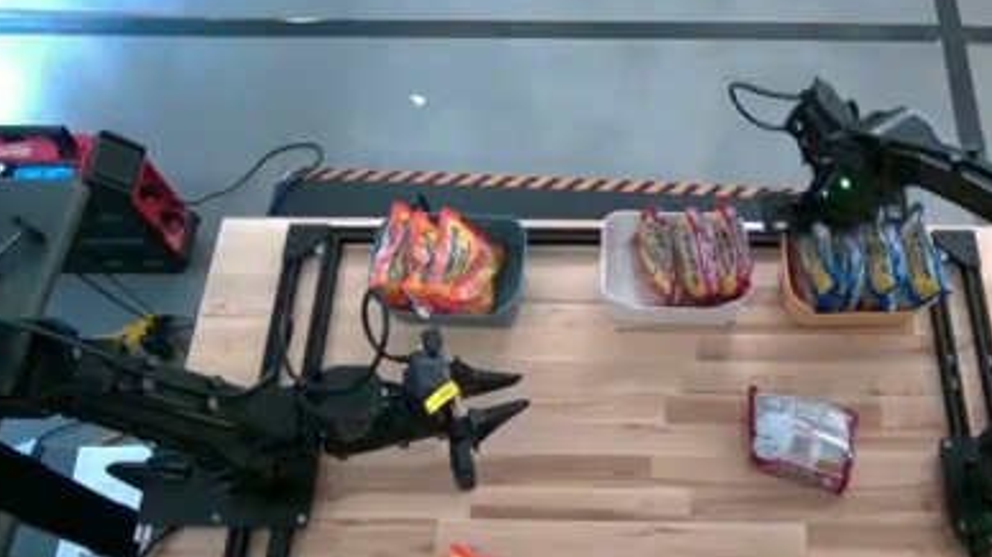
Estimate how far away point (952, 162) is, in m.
0.781
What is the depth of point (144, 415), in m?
0.813
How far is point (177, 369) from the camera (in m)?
0.765
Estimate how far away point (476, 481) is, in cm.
85.2
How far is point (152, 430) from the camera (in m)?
0.819
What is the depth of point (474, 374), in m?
0.899
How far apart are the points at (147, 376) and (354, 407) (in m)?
0.184
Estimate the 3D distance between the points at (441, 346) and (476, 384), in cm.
5.8
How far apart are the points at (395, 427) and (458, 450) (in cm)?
7.5
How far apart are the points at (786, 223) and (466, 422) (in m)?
0.452
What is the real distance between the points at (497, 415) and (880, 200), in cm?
47.6
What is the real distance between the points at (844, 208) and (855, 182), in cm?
6.0
